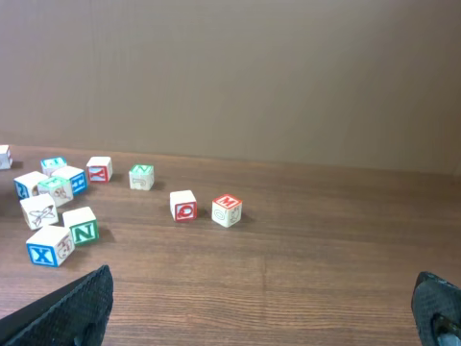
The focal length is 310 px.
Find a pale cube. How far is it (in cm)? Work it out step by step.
Location: (51, 246)
Endpoints: (50, 226), (50, 265)
Apparent size = 265 − 226 = 39 px
Physical size ≈ 4.2 cm
Distance from the camera = focal length × physical size / apparent size = 310 × 4.2 / 39 = 33.4 cm
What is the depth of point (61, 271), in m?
0.324
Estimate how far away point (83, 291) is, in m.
0.080
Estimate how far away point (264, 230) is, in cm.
43.1
